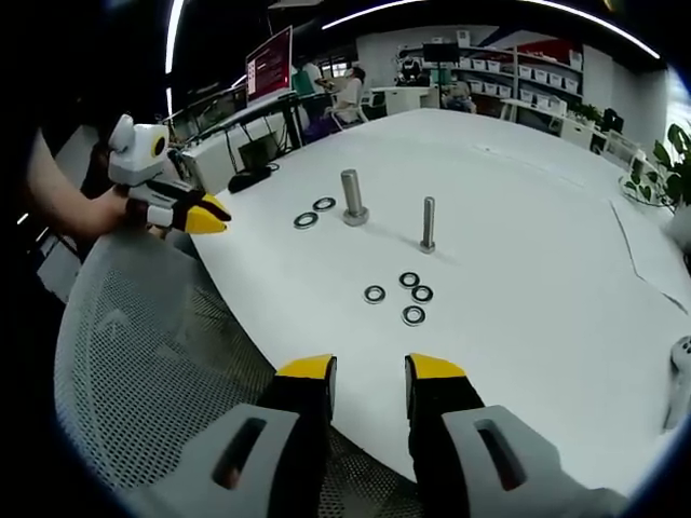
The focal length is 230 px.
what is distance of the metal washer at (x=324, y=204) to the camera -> 13.4 inches
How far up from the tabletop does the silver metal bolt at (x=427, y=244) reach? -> 2.3 inches
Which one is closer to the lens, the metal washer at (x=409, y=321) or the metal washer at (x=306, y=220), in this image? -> the metal washer at (x=409, y=321)
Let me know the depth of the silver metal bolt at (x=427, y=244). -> 9.2 inches
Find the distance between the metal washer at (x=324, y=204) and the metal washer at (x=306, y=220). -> 1.7 inches
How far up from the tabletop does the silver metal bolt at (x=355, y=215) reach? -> 2.6 inches
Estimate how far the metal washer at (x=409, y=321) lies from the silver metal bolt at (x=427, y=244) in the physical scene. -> 3.5 inches
